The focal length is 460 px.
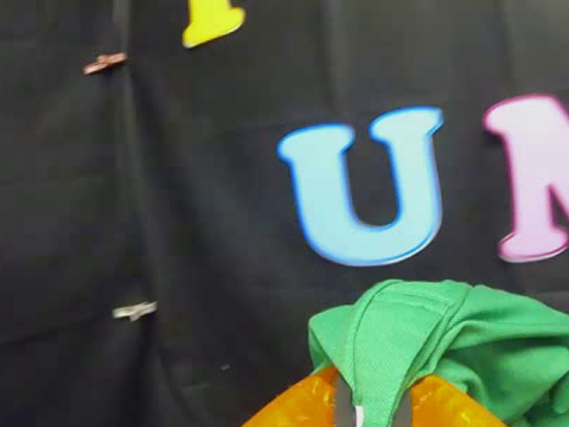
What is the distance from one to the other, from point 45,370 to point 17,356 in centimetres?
8.1

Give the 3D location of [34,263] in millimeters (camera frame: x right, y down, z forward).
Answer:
(-589, 142, 941)

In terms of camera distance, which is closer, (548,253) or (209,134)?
(548,253)

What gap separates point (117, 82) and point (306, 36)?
0.589m

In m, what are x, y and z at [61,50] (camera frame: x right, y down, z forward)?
(-0.623, -0.467, 1.048)

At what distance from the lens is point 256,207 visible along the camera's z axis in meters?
0.975

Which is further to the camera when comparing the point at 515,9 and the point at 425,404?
the point at 515,9

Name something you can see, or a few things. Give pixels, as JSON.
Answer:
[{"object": "green garment", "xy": [495, 352]}]

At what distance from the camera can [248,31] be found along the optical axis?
37.00 inches

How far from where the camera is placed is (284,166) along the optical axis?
926 mm

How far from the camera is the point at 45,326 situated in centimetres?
94.0

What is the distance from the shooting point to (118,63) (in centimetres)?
114.9

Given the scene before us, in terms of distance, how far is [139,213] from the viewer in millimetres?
1151

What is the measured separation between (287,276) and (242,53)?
56.2 centimetres

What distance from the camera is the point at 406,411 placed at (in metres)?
0.105

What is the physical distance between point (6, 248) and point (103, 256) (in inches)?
10.30

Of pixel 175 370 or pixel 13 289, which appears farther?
pixel 175 370

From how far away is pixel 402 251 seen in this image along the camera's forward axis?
0.817m
